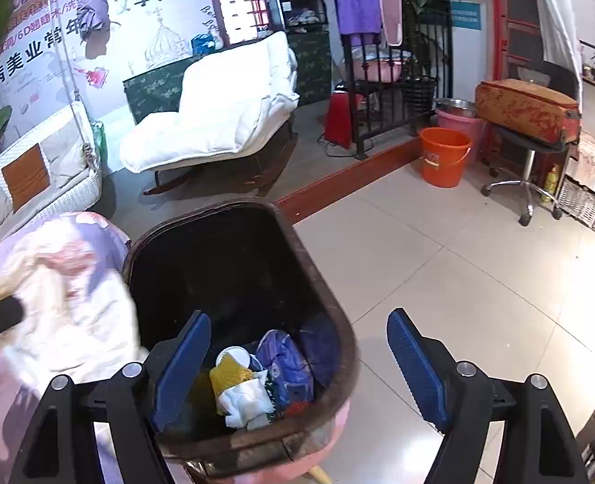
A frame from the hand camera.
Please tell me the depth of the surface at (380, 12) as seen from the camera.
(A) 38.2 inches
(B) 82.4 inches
A
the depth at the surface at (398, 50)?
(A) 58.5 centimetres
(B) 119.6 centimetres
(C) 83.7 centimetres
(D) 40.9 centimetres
B
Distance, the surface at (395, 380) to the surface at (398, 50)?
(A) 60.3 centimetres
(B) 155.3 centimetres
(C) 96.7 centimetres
B
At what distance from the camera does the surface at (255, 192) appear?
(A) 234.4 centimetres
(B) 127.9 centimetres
B
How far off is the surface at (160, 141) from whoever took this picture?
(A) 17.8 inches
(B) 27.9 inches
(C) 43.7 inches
C
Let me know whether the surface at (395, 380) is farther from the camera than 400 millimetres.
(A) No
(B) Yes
B
